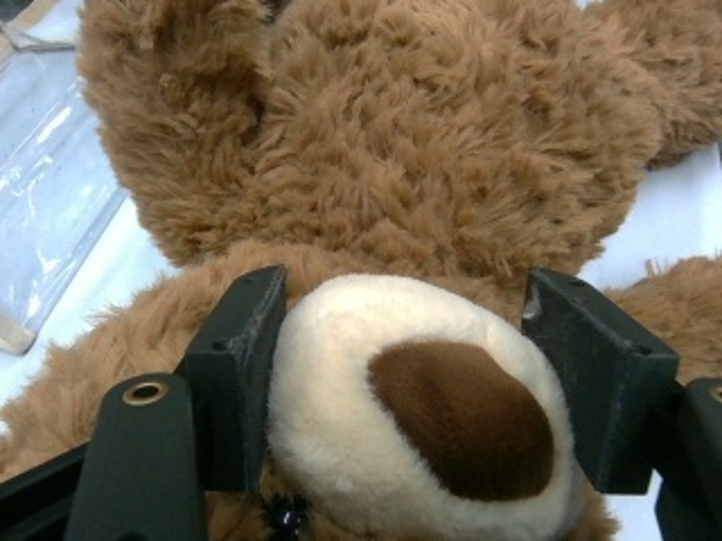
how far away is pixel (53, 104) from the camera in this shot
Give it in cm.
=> 34.8
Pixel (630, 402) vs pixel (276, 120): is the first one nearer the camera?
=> yes
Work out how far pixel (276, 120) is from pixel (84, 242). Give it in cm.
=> 17.0
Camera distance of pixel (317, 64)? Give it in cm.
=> 15.7
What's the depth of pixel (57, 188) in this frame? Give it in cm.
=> 29.8
